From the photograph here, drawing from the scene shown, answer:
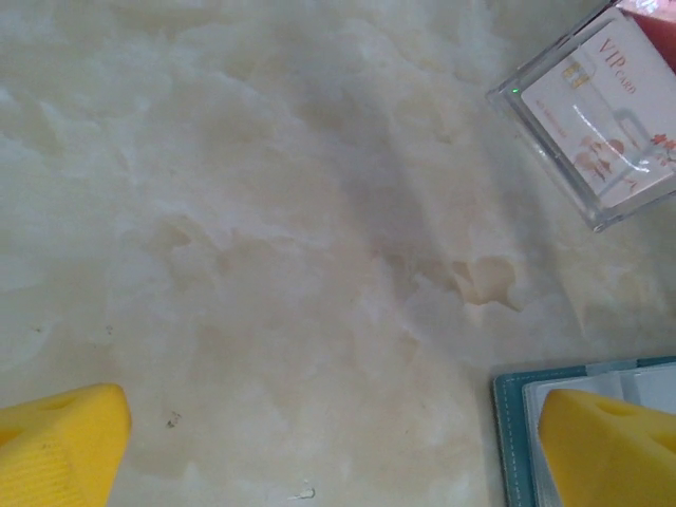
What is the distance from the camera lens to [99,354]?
5.57 inches

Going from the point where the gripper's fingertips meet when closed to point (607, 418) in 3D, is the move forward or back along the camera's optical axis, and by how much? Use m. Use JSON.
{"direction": "back", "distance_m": 0.019}

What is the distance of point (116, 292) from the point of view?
14.8 cm

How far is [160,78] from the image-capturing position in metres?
0.171

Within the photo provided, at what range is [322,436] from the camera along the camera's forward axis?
16.2 centimetres

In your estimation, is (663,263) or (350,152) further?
(663,263)

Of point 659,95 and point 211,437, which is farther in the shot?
point 659,95

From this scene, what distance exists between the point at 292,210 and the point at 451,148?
9.8cm

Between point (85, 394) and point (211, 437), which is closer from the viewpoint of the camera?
point (85, 394)

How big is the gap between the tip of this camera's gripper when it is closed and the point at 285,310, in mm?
78

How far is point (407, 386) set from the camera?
18.0 centimetres

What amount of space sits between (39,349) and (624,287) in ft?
0.962

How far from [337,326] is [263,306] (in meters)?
0.032

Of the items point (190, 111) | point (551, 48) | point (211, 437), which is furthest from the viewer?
point (551, 48)

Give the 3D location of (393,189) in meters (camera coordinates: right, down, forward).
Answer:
(0.030, -0.033, 0.201)

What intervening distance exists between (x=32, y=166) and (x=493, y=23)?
0.261 meters

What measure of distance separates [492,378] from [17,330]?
193 millimetres

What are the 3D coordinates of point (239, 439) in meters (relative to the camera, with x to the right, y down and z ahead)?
(-0.034, 0.067, 0.151)

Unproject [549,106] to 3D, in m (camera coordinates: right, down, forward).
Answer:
(0.124, -0.085, 0.233)

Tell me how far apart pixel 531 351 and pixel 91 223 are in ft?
0.679

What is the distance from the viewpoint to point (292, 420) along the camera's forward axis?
0.160 meters

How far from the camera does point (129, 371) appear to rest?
14.4cm

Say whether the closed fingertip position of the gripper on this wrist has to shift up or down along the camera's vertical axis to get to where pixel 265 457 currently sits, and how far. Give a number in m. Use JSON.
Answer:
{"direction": "down", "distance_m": 0.040}

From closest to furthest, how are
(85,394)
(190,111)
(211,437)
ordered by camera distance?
(85,394) < (211,437) < (190,111)

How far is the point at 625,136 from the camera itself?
225mm

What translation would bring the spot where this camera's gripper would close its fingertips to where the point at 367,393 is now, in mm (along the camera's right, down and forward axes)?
(14, 23, 79)

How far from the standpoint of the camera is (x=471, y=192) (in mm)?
218
